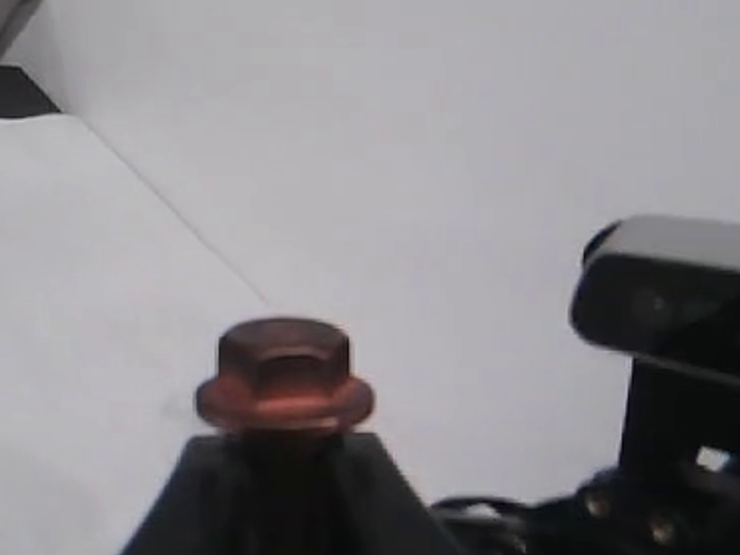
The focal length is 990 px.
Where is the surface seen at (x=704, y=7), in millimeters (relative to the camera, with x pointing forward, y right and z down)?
(629, 204, -167)

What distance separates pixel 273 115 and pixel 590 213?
243 millimetres

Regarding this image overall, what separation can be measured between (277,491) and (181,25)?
0.700 metres

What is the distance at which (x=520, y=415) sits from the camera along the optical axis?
0.728 m

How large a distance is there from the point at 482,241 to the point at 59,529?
0.357 metres

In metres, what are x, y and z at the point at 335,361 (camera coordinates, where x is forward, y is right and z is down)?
(0.108, -0.004, 0.009)

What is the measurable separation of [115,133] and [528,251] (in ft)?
1.145

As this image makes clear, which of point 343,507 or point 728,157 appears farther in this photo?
point 728,157

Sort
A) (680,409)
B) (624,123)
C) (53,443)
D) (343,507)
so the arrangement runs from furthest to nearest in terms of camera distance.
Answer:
(624,123), (53,443), (680,409), (343,507)

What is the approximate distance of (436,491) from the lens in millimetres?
763

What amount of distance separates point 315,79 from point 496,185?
0.506ft

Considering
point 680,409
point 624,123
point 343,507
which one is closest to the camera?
point 343,507

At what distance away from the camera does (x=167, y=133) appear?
0.782m

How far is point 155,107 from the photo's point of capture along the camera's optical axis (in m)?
0.780

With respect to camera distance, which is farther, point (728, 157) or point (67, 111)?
point (67, 111)

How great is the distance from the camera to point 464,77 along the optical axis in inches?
27.14

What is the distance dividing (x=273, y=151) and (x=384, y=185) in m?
0.092

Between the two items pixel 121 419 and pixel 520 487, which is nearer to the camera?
pixel 121 419

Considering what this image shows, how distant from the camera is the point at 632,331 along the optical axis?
0.763 ft

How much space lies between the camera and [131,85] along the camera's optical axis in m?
0.785

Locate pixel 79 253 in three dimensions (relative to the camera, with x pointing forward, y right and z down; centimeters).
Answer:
(67.5, -20.2, -1.6)

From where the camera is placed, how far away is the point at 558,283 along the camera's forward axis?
700 millimetres

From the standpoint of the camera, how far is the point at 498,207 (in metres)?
0.702
